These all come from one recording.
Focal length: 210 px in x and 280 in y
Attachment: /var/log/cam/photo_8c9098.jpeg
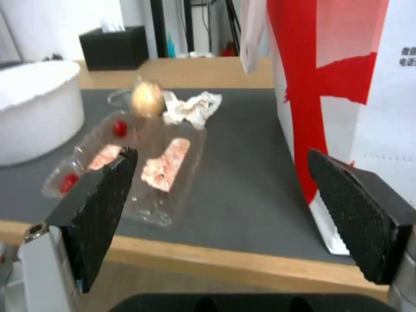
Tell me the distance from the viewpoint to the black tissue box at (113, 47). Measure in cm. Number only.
76.3
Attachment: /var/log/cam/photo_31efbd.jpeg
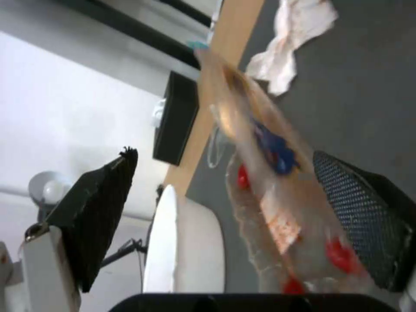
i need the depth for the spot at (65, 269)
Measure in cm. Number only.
6.8
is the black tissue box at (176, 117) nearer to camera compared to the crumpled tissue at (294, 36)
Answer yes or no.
No.
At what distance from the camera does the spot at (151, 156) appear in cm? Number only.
90.8
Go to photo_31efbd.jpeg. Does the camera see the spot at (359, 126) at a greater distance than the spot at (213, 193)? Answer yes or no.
No.
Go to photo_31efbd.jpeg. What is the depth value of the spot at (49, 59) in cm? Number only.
64.5
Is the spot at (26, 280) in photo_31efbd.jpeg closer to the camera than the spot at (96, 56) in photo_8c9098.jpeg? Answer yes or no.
Yes.
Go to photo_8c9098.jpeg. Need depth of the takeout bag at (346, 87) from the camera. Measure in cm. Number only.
18.2
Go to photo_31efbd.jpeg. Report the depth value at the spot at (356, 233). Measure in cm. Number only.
8.7
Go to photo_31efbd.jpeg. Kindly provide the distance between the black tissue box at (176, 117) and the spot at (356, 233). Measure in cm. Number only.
62.0
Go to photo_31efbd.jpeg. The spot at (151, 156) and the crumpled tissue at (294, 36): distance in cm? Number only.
74.2
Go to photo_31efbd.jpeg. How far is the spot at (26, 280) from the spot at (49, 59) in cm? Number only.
76.9
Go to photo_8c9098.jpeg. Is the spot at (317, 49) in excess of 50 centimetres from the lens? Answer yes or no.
No.
